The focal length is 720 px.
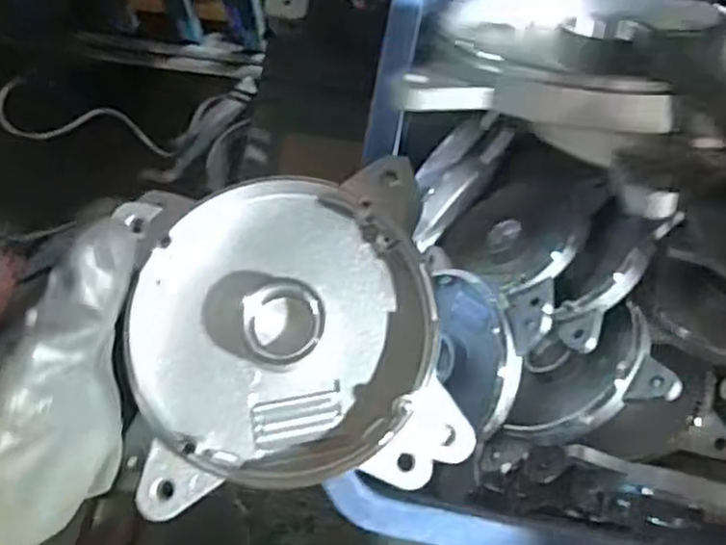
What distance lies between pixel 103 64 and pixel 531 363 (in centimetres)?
105.7

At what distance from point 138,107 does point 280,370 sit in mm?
1126

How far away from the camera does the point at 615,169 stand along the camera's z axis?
27.6 cm

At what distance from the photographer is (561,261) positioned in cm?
55.8

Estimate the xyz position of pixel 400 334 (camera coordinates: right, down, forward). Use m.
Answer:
(0.017, 0.029, 0.332)

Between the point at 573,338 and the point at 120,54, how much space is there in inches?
42.45

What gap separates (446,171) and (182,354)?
310 mm

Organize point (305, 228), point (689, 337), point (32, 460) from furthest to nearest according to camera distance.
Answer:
point (689, 337) → point (305, 228) → point (32, 460)

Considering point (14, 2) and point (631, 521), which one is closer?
point (631, 521)

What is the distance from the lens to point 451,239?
2.231ft

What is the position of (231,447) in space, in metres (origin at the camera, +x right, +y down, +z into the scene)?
(-0.059, 0.078, 0.324)

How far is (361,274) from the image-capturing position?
344mm

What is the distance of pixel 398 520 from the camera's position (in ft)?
1.167

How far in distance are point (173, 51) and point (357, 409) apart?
3.762 feet

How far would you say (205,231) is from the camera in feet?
1.117

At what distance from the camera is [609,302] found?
52.8 centimetres

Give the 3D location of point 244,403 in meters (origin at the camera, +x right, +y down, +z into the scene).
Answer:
(-0.054, 0.060, 0.328)

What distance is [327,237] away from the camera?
351 mm

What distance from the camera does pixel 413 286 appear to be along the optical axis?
1.101ft

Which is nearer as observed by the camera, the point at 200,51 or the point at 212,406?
the point at 212,406

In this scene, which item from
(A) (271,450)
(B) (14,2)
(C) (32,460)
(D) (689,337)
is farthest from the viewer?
(B) (14,2)

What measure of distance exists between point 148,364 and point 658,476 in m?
0.338

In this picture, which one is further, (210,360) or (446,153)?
(446,153)
